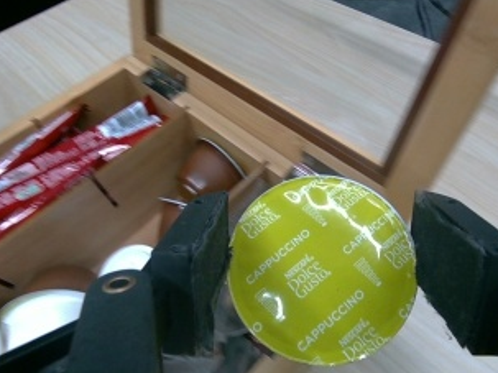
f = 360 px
> How wide is the yellow-green Cappuccino lid where the fingers would close on it? (in inches)
About 1.8 inches
> Depth reading at the yellow-green Cappuccino lid? (in inches)
About 3.2 inches
